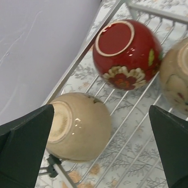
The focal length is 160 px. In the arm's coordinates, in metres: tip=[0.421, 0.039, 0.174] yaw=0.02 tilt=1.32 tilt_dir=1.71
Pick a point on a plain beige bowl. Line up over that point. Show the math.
Plain beige bowl: at (79, 125)
Spot straight below the gripper: (141, 133)
Offset right in the picture ≈ -0.061 m
Offset up in the picture ≈ 0.000 m
Picture right, in the arm's axes = (cos(yaw), sin(yaw)) = (cos(0.02), sin(0.02)) = (1.000, 0.020)
Picture up, in the arm's axes = (-sin(yaw), cos(yaw)) = (-0.020, 1.000)
Move = offset right * picture right + offset up * picture up = -0.061 * (1.000, 0.020) + 0.000 * (-0.020, 1.000) = (-0.061, -0.001) m
Target = tip + move = (0.421, 0.039) + (-0.061, -0.001) = (0.360, 0.038) m
Length of the move = sqrt((-0.061)^2 + (-0.001)^2) = 0.061 m
Lined up before the move (within 0.02 m)? 0.061 >= 0.02, so no
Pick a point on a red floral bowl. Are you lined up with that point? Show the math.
Red floral bowl: at (124, 54)
Spot straight below the gripper: (141, 133)
Offset right in the picture ≈ 0.013 m (measured in the arm's xy plane; from this camera angle, the point appears left of the landing spot)
Offset up in the picture ≈ 0.086 m
Picture right, in the arm's axes = (cos(yaw), sin(yaw)) = (cos(0.02), sin(0.02)) = (1.000, 0.020)
Picture up, in the arm's axes = (-sin(yaw), cos(yaw)) = (-0.020, 1.000)
Move = offset right * picture right + offset up * picture up = 0.013 * (1.000, 0.020) + 0.086 * (-0.020, 1.000) = (0.011, 0.086) m
Target = tip + move = (0.421, 0.039) + (0.011, 0.086) = (0.432, 0.125) m
Length of the move = sqrt(0.011^2 + 0.086^2) = 0.087 m
Lined up (within 0.02 m)? 0.087 >= 0.02, so no
